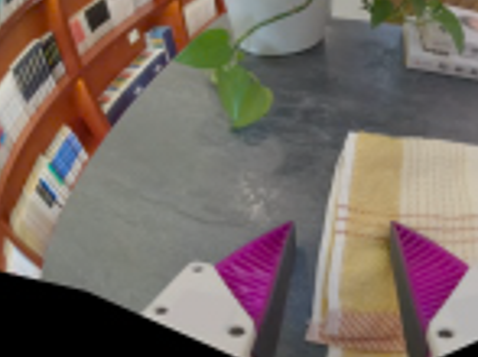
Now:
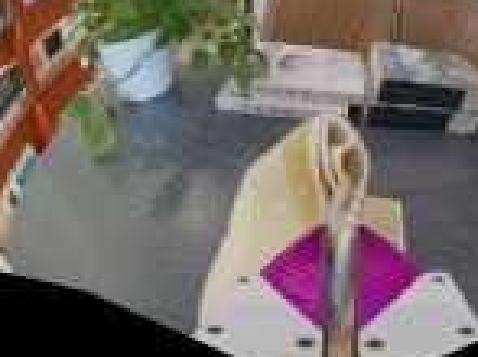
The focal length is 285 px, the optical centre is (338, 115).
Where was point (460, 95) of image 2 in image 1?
out of view
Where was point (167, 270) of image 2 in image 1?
hidden
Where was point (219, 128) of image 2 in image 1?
[422, 88]
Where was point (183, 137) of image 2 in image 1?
[382, 99]
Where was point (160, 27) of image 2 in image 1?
out of view
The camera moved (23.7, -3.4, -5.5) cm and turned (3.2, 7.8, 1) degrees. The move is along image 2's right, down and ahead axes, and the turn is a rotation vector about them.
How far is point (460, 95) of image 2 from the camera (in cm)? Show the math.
In image 1: out of view, so can't triangulate
Estimated depth ~ 43.5 cm
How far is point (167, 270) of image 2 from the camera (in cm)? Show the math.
In image 1: hidden, so can't triangulate
Estimated depth ~ 22.6 cm
